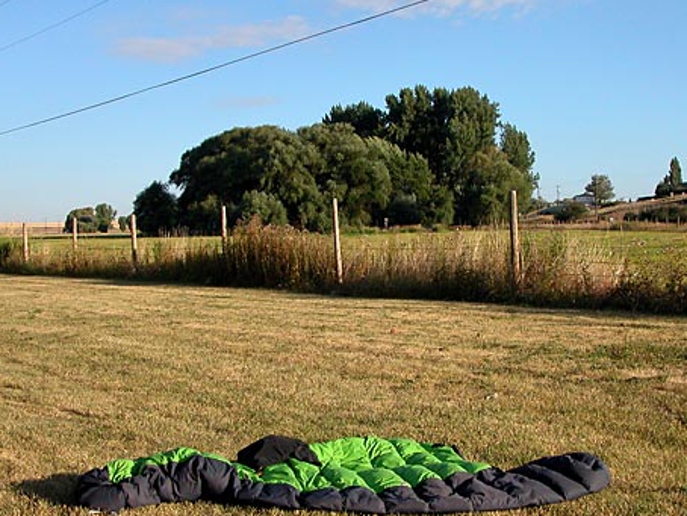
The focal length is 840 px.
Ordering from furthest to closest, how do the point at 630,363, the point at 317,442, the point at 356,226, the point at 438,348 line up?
1. the point at 356,226
2. the point at 438,348
3. the point at 630,363
4. the point at 317,442

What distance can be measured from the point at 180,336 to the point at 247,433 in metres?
5.09

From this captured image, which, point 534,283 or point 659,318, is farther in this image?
point 534,283

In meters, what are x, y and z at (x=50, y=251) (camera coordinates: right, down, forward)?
(-9.56, -0.19, 28.06)

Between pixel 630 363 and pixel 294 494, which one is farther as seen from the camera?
pixel 630 363

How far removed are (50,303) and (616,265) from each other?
10210mm

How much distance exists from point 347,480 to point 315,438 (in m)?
1.13

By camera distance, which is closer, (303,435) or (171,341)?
(303,435)

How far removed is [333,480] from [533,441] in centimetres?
147

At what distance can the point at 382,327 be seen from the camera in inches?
428

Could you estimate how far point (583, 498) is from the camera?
4.10m

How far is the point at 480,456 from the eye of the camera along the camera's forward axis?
4.91m

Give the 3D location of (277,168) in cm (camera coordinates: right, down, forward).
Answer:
(-400, -543, 5198)

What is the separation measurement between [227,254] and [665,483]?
16158mm

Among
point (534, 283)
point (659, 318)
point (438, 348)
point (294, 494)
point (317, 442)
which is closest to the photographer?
point (294, 494)

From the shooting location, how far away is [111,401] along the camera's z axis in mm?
6705

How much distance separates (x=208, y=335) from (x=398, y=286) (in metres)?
5.51

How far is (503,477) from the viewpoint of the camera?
14.0 ft

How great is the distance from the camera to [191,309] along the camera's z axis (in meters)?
14.0

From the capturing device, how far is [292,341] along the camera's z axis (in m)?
9.84

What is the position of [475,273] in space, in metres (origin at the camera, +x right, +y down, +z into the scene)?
(2.22, 0.25, 14.08)

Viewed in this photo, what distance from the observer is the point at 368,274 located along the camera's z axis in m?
16.1

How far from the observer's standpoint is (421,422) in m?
5.78
